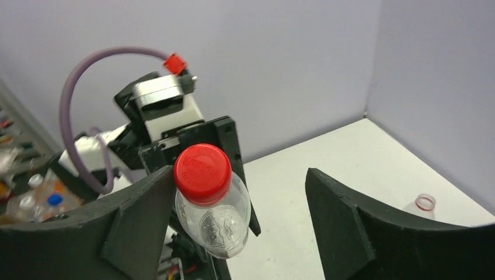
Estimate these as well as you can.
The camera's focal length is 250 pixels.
> How close are the fingertips to the held bottle seen at (x=214, y=224), distance-wise, in metres? Digits only.
0.086
